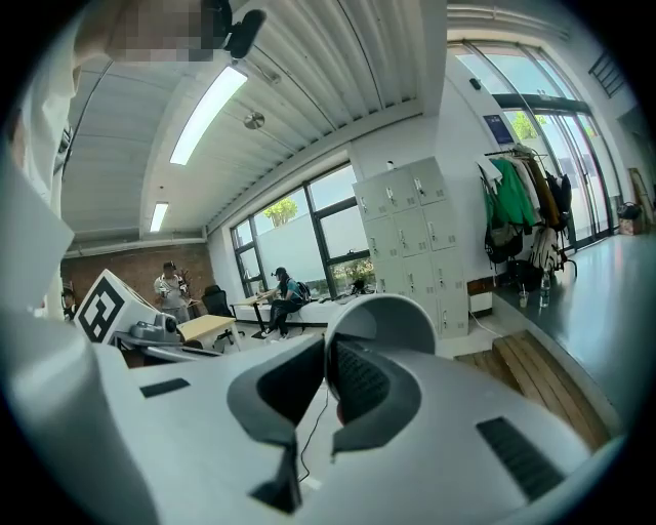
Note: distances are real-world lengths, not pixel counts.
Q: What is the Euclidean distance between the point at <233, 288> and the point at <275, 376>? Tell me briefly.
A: The distance is about 4.42 meters.
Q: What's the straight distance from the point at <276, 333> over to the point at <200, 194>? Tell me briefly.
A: About 3.02 meters.
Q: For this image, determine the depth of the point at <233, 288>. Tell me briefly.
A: 3.67 meters from the camera.
